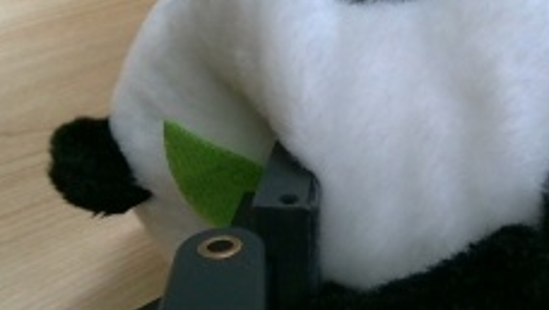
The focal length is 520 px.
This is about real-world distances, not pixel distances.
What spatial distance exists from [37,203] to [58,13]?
10.5cm

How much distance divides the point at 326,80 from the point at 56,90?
174 mm

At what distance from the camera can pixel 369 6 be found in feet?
0.324

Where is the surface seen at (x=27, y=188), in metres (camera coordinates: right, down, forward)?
(-0.090, 0.013, 0.210)

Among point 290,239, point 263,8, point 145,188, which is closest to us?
point 290,239

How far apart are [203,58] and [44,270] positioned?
125mm

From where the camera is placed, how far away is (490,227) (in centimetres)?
8.6

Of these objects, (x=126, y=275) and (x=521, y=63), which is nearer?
(x=521, y=63)

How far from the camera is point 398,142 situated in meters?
0.095

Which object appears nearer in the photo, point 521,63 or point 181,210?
point 521,63

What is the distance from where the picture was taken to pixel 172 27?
0.108m

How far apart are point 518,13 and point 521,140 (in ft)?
0.076

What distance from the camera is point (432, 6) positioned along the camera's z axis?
96mm

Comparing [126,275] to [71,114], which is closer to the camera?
[126,275]

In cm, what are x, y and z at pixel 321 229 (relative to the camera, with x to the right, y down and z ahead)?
(0.8, 1.3, 8.9)

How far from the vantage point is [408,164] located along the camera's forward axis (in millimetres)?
95

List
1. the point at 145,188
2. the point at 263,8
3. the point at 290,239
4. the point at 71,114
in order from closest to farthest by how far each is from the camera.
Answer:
the point at 290,239 < the point at 263,8 < the point at 145,188 < the point at 71,114

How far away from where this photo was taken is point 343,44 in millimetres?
99

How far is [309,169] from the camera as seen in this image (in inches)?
3.46

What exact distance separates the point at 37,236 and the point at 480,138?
0.166 meters

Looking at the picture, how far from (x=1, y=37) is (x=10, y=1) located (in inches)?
0.96

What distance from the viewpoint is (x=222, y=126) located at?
4.32 inches

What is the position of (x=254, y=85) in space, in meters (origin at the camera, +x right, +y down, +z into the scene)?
(-0.004, -0.014, 0.103)
